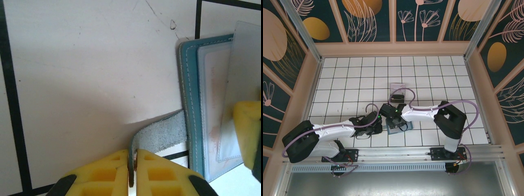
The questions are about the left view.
Input: Can you see if the holder at pixel (x=189, y=102) is left of the fingertips?
(a) No
(b) Yes
Output: a
Input: Guess how far the holder at pixel (x=189, y=102) is from the lens.
(a) 31.5 cm
(b) 21.6 cm
(c) 10.2 cm
(d) 14.8 cm
Output: c
Input: State the up/down offset of the holder at pixel (x=189, y=102) from the gripper's pointing line in the gripper's own frame.
(a) 2.5 cm down
(b) 2.5 cm up
Output: b
